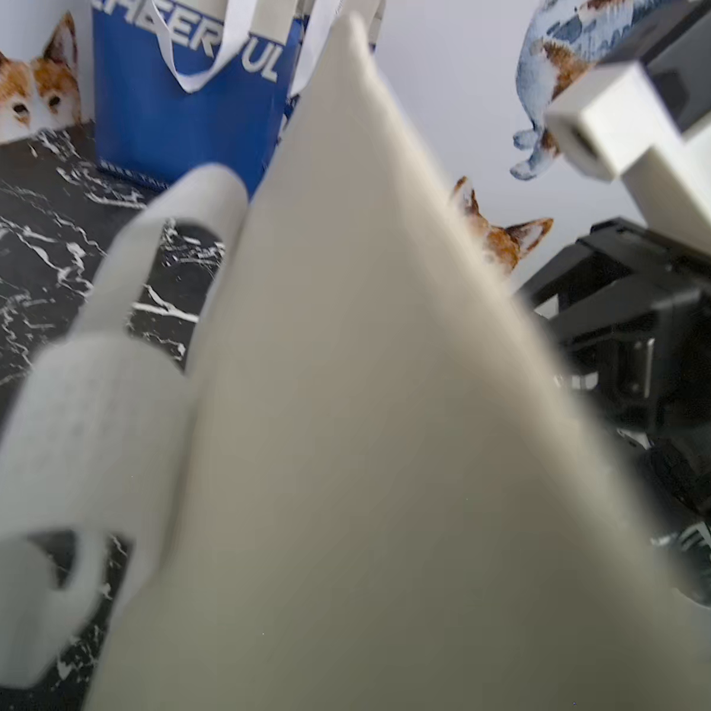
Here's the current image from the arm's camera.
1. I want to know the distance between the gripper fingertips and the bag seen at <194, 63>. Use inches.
Something like 17.3 in.
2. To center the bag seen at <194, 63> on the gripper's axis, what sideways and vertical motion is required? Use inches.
The sideways and vertical offset from the gripper's axis to the bag seen at <194, 63> is 4.7 in left and 5.7 in up.
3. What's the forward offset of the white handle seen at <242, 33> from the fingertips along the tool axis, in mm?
Approximately 393 mm.
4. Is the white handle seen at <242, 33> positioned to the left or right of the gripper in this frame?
Easy: left.
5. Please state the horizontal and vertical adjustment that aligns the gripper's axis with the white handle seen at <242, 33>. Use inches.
Move the gripper 2.8 in left and 6.5 in up.
